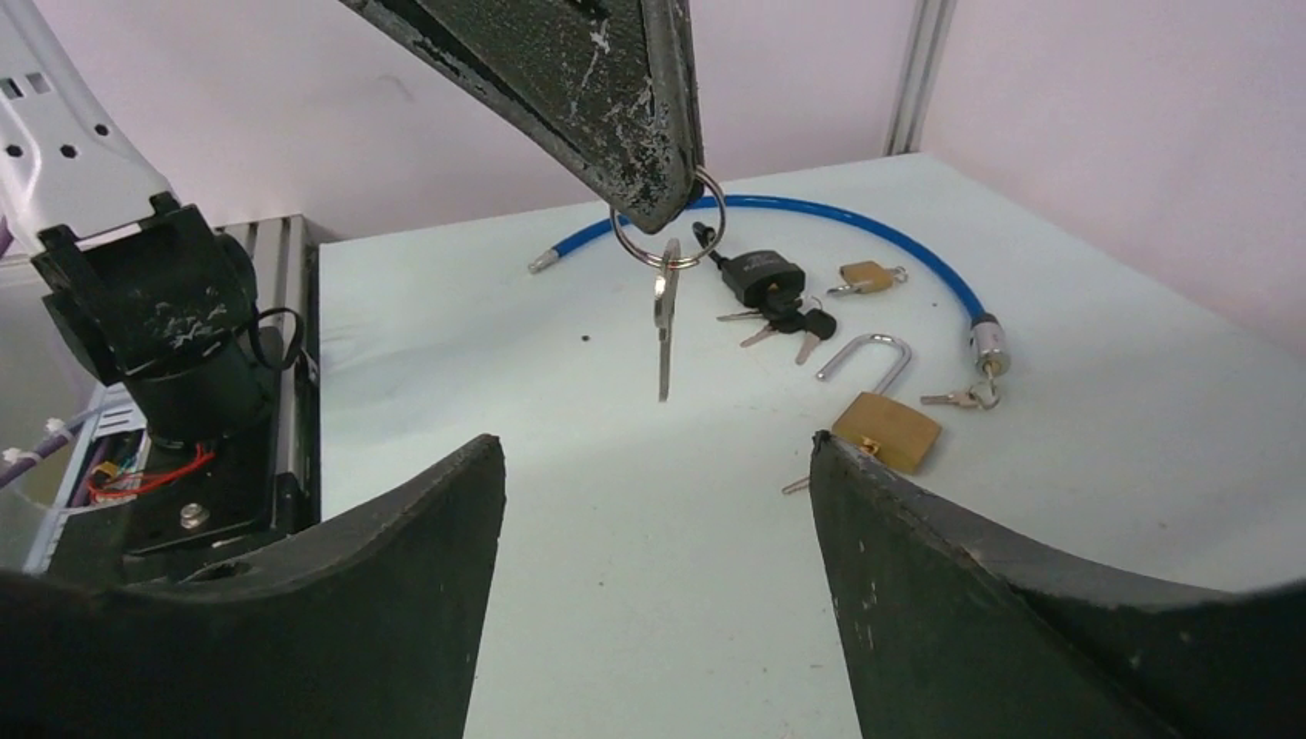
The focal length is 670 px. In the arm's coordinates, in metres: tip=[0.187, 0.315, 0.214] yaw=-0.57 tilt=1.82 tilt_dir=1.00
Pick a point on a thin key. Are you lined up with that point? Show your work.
Thin key: at (786, 324)
Where the gripper would land if it went straight down: (656, 448)
Offset right in the picture ~ 0.105 m
Offset up in the picture ~ 0.331 m
Picture right, in the arm's axes = (cos(yaw), sin(yaw)) = (cos(-0.57), sin(-0.57)) = (0.842, -0.540)
Picture up, in the arm's axes = (-sin(yaw), cos(yaw)) = (0.540, 0.842)
Move = offset right * picture right + offset up * picture up = 0.105 * (0.842, -0.540) + 0.331 * (0.540, 0.842) = (0.267, 0.222) m
New position = tip + move = (0.187, 0.315) + (0.267, 0.222) = (0.454, 0.537) m
Distance to move = sqrt(0.267**2 + 0.222**2) = 0.347 m
Lined up (within 0.02 m)? 0.347 >= 0.02, so no
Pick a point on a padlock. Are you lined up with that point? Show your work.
Padlock: at (886, 427)
Where the gripper would land if it went straight down: (656, 448)
Offset right in the picture ~ 0.149 m
Offset up in the picture ~ 0.207 m
Picture right, in the arm's axes = (cos(yaw), sin(yaw)) = (cos(-0.57), sin(-0.57)) = (0.842, -0.540)
Picture up, in the arm's axes = (-sin(yaw), cos(yaw)) = (0.540, 0.842)
Move = offset right * picture right + offset up * picture up = 0.149 * (0.842, -0.540) + 0.207 * (0.540, 0.842) = (0.237, 0.094) m
New position = tip + move = (0.187, 0.315) + (0.237, 0.094) = (0.424, 0.409) m
Distance to move = sqrt(0.237**2 + 0.094**2) = 0.255 m
Lined up (within 0.02 m)? 0.255 >= 0.02, so no
